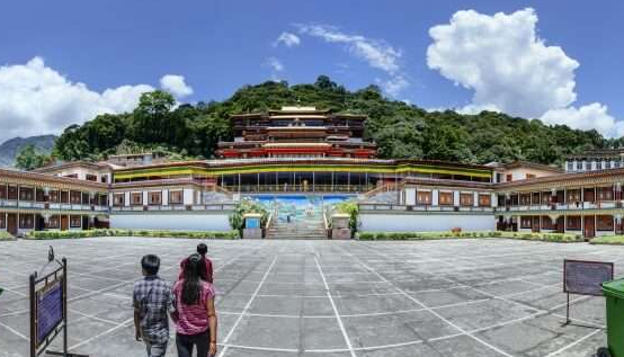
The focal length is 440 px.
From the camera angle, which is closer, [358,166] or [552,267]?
[552,267]

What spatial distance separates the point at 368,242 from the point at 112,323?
25349mm

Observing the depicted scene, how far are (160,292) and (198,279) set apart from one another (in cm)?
48

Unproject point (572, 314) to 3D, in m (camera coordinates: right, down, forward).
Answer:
(5.53, 2.89, 9.75)

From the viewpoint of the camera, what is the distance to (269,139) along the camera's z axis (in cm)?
7304

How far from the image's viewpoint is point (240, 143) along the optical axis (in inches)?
2800

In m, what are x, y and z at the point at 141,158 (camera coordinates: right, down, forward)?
(-27.82, -3.30, 71.03)

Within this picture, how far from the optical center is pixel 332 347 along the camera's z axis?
7414mm

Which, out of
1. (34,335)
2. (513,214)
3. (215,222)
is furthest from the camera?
(513,214)

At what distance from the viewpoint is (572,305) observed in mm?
10615

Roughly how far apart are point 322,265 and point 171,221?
30282 mm

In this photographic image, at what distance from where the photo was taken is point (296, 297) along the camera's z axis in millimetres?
11259

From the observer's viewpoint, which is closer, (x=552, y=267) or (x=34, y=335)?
(x=34, y=335)

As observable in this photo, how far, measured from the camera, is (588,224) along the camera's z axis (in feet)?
138

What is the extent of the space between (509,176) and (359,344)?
56784mm

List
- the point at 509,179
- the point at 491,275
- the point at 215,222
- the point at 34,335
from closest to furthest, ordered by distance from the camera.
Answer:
the point at 34,335
the point at 491,275
the point at 215,222
the point at 509,179

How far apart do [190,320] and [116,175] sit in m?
58.3

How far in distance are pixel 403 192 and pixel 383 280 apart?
110 ft

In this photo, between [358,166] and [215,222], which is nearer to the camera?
[215,222]

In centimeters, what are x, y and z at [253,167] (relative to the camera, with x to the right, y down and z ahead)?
(-722, -140, 5467)

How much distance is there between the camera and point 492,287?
13.0m

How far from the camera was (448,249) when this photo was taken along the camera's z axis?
88.5 ft

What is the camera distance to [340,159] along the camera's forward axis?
5533 centimetres
